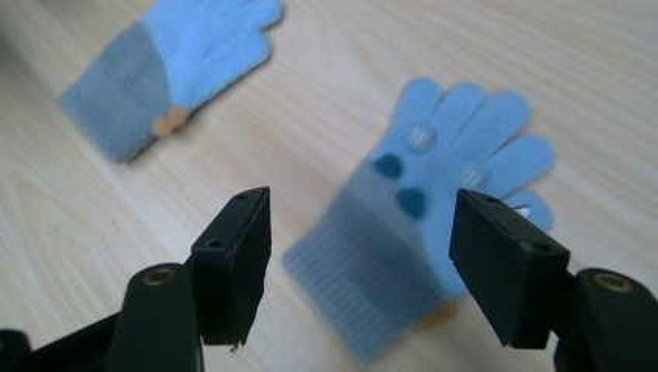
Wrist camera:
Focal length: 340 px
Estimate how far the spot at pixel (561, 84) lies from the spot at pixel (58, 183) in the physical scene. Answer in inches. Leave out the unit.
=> 10.7
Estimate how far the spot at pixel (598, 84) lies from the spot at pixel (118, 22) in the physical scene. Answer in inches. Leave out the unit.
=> 10.9
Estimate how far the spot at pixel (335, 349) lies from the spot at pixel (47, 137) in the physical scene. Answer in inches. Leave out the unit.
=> 8.0
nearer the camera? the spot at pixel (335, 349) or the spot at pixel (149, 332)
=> spot at pixel (149, 332)
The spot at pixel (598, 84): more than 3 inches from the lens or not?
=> yes
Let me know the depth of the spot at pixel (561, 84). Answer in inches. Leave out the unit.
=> 6.5
